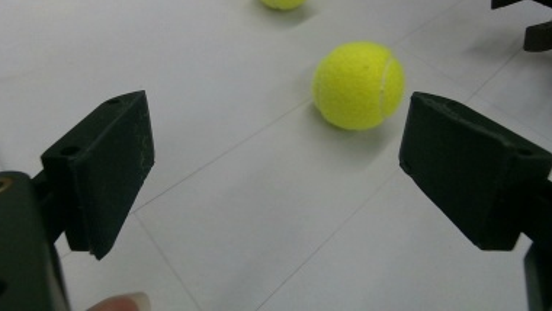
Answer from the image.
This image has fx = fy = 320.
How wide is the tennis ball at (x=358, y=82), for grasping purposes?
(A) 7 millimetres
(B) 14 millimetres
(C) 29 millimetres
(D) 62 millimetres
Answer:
(D)
